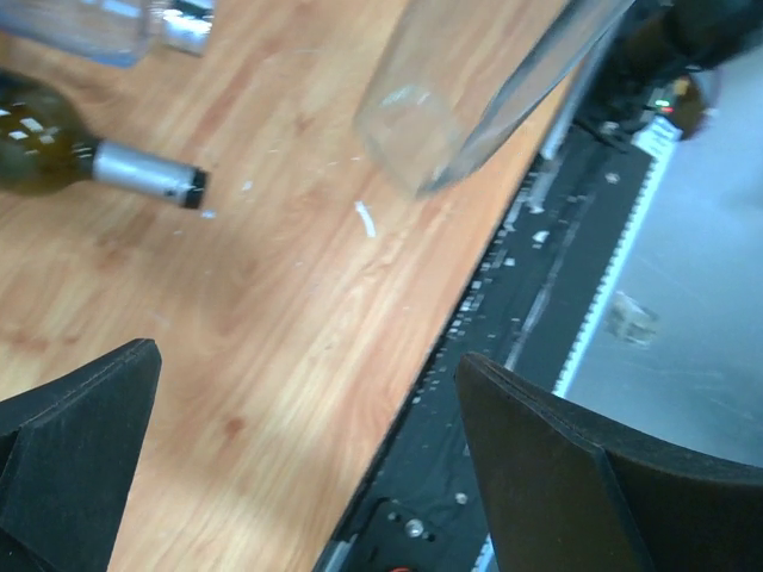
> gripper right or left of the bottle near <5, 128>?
right
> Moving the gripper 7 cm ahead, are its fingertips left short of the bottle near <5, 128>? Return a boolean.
true
